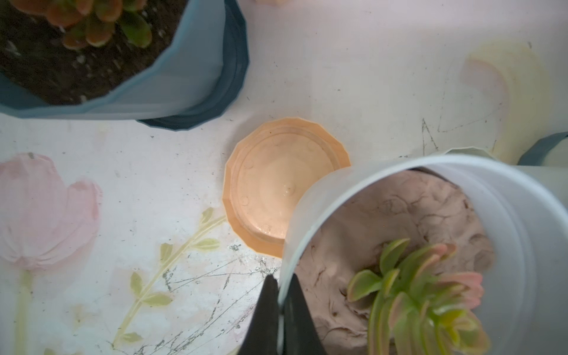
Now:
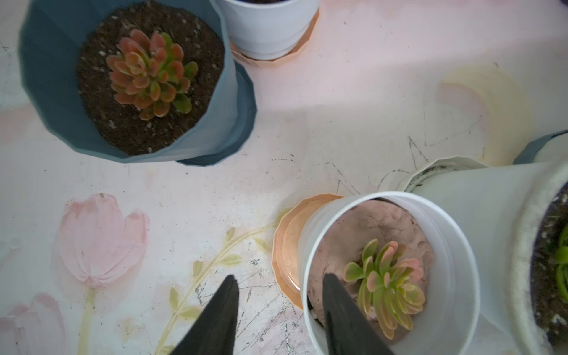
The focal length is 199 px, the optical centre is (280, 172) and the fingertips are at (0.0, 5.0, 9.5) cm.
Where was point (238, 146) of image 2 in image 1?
[221, 108]
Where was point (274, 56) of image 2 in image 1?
out of view
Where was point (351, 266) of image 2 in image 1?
[362, 275]
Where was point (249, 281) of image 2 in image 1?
[227, 268]
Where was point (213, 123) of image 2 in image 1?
[184, 67]
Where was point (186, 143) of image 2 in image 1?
[140, 92]
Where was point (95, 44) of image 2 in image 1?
out of view
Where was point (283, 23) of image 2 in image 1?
out of view
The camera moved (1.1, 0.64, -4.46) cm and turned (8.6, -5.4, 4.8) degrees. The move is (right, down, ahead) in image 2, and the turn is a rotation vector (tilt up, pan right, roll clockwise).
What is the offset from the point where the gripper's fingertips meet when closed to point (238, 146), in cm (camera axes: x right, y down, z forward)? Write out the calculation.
In image 1: (221, 108)
Lens distortion: small
Corrected for the turn = (221, 108) rotated by (-8.6, 5.4, -4.8) degrees = (239, 145)
Shift in x = 239 - 238 = 1 px, too small to triangulate
Depth: about 25.2 cm
Right of the camera: about -5.3 cm
Down from the camera: about -3.1 cm
Offset = (right, down, depth) - fingertips = (-5.3, -3.1, 25.2) - (0.0, 5.0, 9.5) = (-5.3, -8.1, 15.7) cm
Between the fingers? no
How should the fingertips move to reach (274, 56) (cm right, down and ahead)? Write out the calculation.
In image 1: out of view, so can't triangulate
Depth: about 24.1 cm
Right of the camera: about -0.7 cm
Down from the camera: about -13.2 cm
Offset = (right, down, depth) - fingertips = (-0.7, -13.2, 24.1) - (0.0, 5.0, 9.5) = (-0.7, -18.2, 14.6) cm
Between the fingers? no
